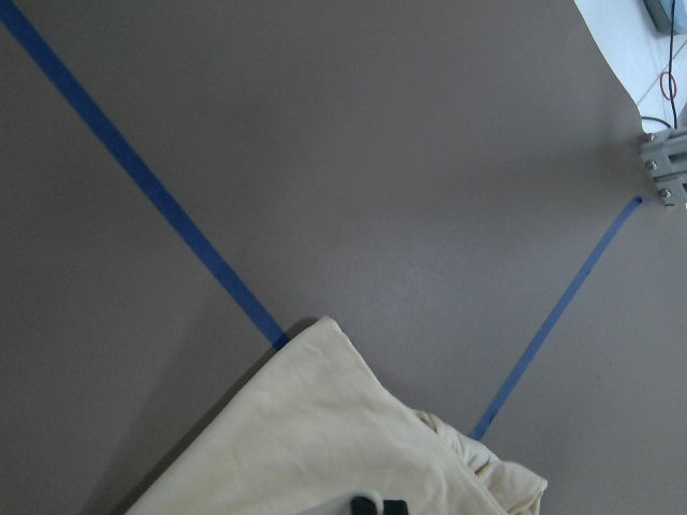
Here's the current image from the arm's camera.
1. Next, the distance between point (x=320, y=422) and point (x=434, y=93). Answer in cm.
Around 24 cm
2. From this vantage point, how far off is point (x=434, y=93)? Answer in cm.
Around 36 cm
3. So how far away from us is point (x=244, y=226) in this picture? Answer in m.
Around 0.28 m
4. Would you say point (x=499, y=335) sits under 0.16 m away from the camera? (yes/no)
No
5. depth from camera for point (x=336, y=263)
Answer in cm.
Around 31 cm
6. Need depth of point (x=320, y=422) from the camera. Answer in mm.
Around 286 mm
